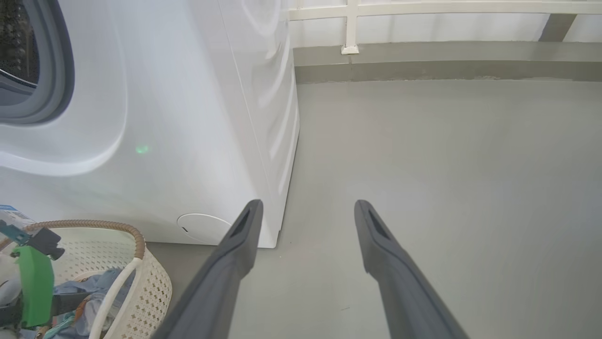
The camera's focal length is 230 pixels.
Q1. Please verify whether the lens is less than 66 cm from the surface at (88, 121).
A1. yes

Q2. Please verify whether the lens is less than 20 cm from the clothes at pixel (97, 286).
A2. no

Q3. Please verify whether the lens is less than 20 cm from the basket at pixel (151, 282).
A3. no

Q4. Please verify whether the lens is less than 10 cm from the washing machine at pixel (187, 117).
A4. no

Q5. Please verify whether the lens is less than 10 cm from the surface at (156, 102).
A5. no

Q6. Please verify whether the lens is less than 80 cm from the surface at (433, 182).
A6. yes

